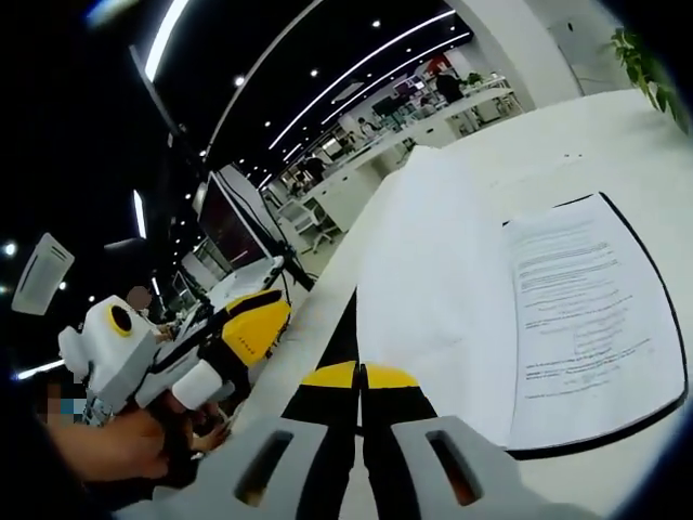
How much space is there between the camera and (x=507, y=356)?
0.16 meters

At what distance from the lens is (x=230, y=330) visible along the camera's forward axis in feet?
0.38

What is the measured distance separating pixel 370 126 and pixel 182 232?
5381 millimetres

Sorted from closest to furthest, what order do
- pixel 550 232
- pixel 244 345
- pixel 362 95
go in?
1. pixel 244 345
2. pixel 550 232
3. pixel 362 95

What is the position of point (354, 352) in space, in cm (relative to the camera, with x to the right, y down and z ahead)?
(-0.1, 12.6, 31.6)

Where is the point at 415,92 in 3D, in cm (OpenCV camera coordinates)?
(123.6, -356.8, 361.1)

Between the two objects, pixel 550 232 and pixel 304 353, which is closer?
pixel 550 232

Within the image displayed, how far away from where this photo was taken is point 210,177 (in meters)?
0.38

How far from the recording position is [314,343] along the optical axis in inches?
15.67

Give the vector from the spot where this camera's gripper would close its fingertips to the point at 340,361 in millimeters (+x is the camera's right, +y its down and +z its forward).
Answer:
(-26, 80, 194)

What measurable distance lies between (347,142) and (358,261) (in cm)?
586.8

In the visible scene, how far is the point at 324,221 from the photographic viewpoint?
129.52 inches

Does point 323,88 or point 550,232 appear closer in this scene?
point 550,232

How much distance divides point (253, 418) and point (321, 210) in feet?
10.25

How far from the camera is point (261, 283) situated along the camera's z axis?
43.5 cm

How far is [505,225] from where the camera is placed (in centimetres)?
28.1

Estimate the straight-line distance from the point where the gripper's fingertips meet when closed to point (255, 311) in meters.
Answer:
0.07

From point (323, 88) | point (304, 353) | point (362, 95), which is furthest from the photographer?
point (362, 95)

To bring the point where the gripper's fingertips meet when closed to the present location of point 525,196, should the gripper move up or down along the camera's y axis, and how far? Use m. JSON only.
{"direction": "up", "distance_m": 0.181}

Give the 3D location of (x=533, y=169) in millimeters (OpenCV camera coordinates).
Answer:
(367, -198, 334)

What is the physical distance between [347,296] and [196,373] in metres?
0.36

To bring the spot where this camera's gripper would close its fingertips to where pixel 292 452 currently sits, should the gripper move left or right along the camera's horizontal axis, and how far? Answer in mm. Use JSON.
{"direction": "left", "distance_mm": 21}

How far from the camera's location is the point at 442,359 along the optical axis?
0.21 meters

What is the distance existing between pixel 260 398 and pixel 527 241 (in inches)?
20.34

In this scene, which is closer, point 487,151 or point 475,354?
point 475,354

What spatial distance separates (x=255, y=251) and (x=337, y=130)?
236.11 inches

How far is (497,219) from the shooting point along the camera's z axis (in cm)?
31.8
